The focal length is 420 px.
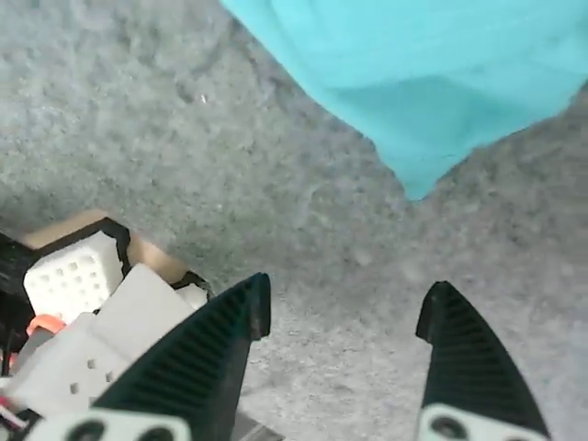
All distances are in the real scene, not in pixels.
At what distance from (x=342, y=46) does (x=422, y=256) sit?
4.14 inches

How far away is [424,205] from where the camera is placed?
188 mm

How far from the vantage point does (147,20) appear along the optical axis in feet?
0.538

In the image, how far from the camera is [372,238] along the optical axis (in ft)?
0.658

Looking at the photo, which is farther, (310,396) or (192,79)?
(310,396)

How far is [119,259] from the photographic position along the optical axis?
0.225 m

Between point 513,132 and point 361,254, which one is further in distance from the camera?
point 361,254

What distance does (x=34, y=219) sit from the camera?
226 millimetres

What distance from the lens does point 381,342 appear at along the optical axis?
9.23 inches

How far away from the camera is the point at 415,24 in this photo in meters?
0.145

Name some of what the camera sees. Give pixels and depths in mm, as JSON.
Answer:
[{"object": "shirt", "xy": [432, 73], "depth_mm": 156}]

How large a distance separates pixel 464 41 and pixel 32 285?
23.9cm

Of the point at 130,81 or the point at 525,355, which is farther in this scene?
the point at 525,355

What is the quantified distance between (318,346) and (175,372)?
0.544 feet

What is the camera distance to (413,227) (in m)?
0.194

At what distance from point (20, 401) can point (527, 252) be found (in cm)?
21.9

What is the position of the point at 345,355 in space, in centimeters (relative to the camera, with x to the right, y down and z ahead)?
(3.3, 8.1, 24.4)

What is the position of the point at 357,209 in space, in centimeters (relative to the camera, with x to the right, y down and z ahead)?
(3.2, -0.3, 19.4)
